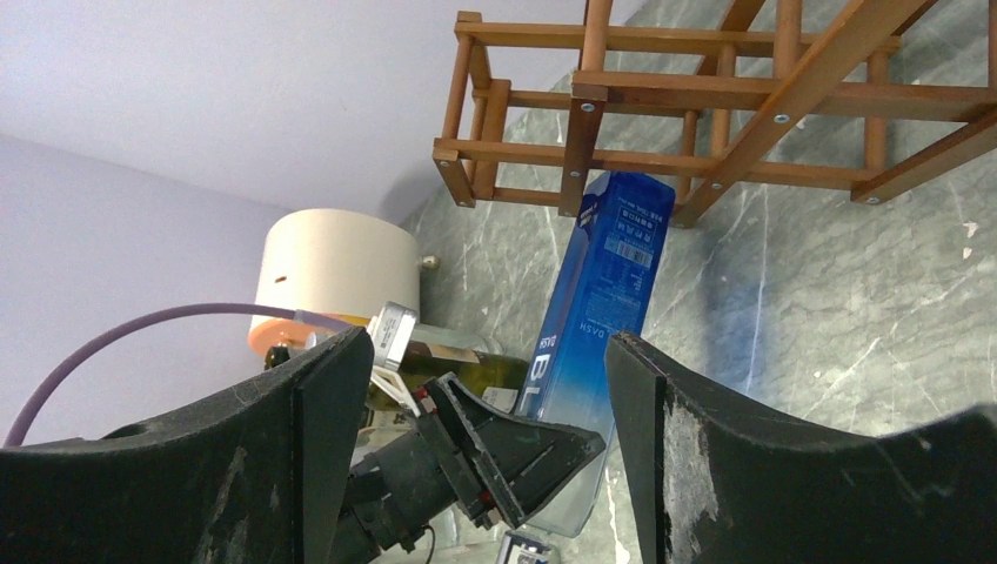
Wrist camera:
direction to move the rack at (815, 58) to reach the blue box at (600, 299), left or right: left
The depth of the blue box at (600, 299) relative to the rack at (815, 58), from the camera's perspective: farther.
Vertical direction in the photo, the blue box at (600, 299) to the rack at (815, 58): up.
